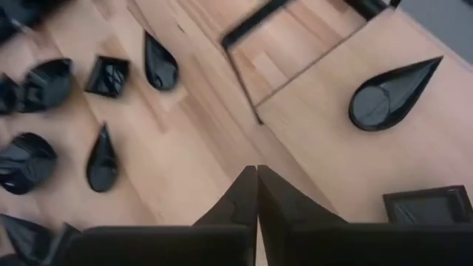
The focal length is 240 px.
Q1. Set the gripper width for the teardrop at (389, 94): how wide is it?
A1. 4.5cm

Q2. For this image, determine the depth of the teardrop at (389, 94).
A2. 23.5cm

